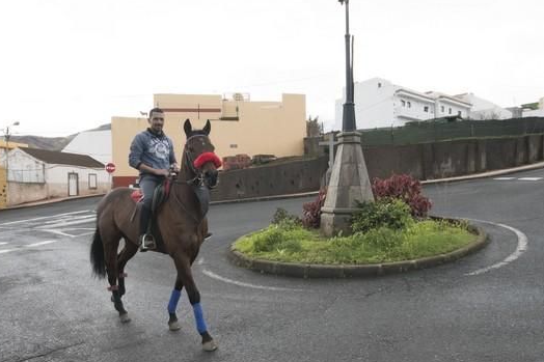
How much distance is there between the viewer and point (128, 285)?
6.83 metres

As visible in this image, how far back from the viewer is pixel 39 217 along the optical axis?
22.3m

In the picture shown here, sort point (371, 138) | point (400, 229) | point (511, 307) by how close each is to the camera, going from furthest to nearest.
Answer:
point (371, 138)
point (400, 229)
point (511, 307)

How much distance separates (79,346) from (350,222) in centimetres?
572

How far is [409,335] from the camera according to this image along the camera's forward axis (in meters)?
3.91

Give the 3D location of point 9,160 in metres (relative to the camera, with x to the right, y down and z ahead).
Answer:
(-27.38, -2.20, 41.22)

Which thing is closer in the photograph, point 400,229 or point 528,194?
point 400,229

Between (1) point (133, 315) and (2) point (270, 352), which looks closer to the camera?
(2) point (270, 352)

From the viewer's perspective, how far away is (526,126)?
2681 cm

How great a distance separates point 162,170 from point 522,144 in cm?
2709

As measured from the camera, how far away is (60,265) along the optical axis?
887 cm

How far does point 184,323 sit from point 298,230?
4.46 m

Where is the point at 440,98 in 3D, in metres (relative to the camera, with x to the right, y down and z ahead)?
(25.72, -12.65, 55.60)

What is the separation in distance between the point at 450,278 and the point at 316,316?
2456mm

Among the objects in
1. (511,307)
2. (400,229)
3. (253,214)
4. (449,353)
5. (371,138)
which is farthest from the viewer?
(371,138)

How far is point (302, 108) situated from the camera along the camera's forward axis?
44633 mm

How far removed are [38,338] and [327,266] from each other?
4.11 meters

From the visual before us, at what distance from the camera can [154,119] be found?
5150mm

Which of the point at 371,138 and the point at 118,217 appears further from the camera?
the point at 371,138

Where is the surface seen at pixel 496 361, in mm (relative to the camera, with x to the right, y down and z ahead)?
(1981, 1590, 3221)

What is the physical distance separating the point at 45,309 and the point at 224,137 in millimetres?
37873

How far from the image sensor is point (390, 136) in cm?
2876

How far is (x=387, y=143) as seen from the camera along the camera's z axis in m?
28.7
